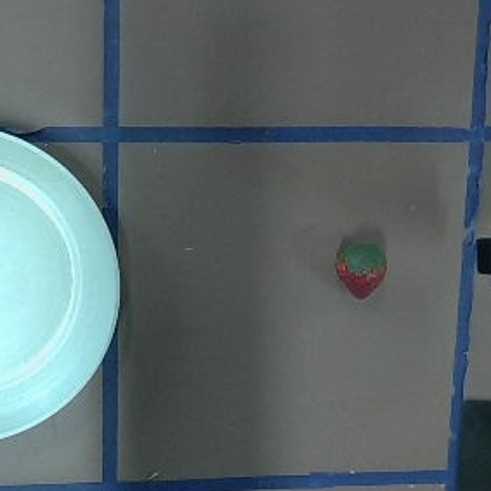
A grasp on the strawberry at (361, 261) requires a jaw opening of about 32 millimetres.
